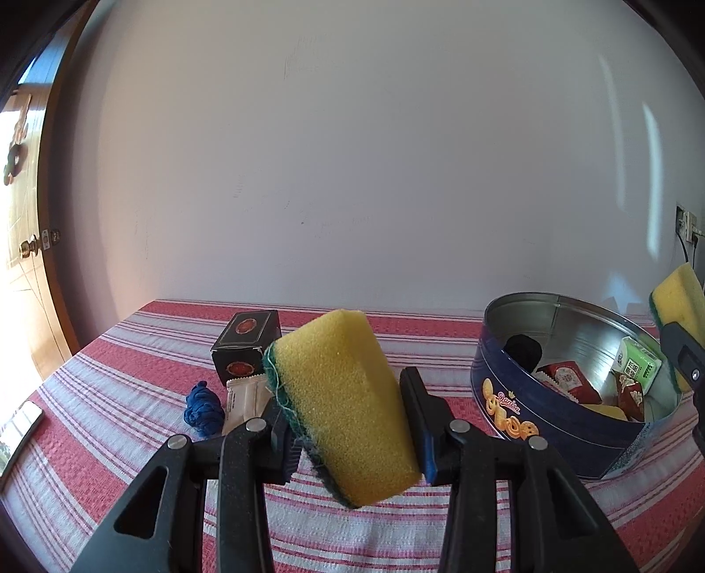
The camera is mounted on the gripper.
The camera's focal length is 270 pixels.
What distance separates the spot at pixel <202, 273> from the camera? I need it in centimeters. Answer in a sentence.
The spot at pixel <202, 273> sits 45.2 centimeters from the camera.
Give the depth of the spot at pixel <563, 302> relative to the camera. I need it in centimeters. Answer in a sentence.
Looking through the camera, the spot at pixel <563, 302> is about 31.2 centimeters away.
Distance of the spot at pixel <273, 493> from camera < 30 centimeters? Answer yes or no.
Yes.
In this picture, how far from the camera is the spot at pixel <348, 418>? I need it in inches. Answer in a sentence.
The spot at pixel <348, 418> sits 2.9 inches from the camera.
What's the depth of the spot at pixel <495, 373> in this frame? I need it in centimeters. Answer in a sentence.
The distance between the lens and the spot at pixel <495, 373> is 19.8 centimeters.
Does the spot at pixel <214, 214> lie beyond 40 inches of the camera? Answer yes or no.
No.
